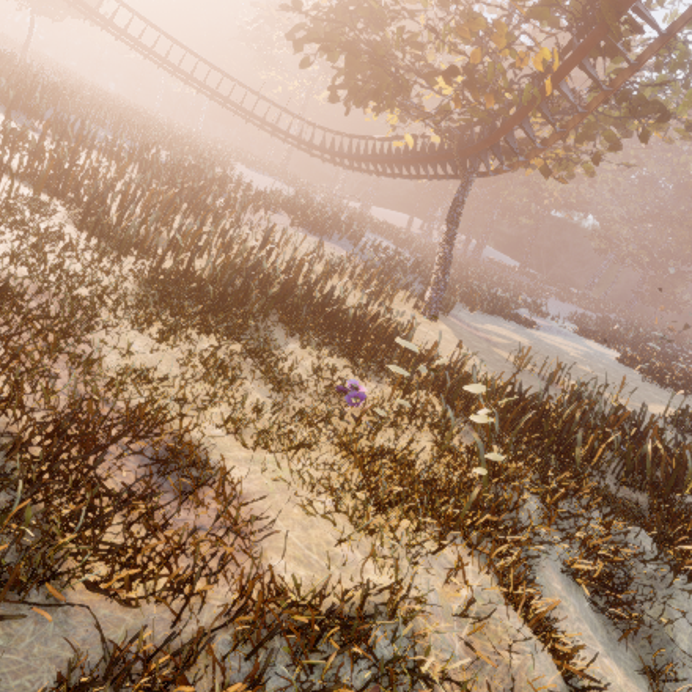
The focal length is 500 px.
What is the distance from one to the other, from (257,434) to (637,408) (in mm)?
17958

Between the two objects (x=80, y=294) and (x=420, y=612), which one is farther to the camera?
(x=80, y=294)

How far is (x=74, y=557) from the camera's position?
412 centimetres

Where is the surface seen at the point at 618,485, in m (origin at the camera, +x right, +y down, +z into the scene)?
(5.76, 2.90, 11.77)

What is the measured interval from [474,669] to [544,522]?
10.9 feet

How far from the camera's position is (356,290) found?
20.0 m

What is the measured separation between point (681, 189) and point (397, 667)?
269 ft

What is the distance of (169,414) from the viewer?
6.81 metres

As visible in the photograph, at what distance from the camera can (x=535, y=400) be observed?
48.6 ft

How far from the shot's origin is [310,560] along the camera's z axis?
5.50 metres

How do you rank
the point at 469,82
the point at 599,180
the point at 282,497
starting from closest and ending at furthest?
the point at 282,497 < the point at 469,82 < the point at 599,180

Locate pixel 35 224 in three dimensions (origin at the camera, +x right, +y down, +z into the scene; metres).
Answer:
(-6.66, -2.62, 9.96)

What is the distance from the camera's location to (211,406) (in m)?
7.56

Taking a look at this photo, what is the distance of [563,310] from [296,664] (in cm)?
5987

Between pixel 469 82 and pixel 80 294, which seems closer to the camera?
pixel 80 294

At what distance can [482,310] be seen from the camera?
32071 millimetres

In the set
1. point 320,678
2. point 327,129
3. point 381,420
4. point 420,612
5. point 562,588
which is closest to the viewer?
point 320,678

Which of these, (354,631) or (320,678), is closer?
(320,678)

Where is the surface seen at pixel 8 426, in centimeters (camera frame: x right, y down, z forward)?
(-344, 81, 491)

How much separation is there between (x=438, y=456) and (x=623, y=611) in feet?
10.9

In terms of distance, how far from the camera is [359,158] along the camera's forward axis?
29.7 m

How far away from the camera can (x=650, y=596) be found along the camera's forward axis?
8.25m

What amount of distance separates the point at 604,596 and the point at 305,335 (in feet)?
24.0
